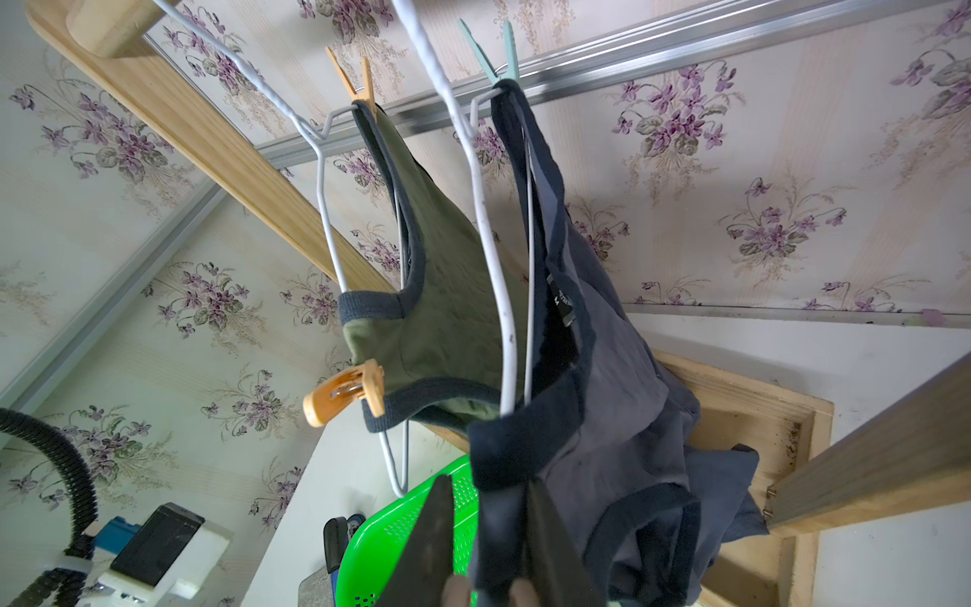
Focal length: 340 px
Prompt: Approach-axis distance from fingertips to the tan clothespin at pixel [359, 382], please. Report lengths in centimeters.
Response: about 5.8 centimeters

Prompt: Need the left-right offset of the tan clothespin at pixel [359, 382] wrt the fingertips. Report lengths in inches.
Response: left 2.3 inches

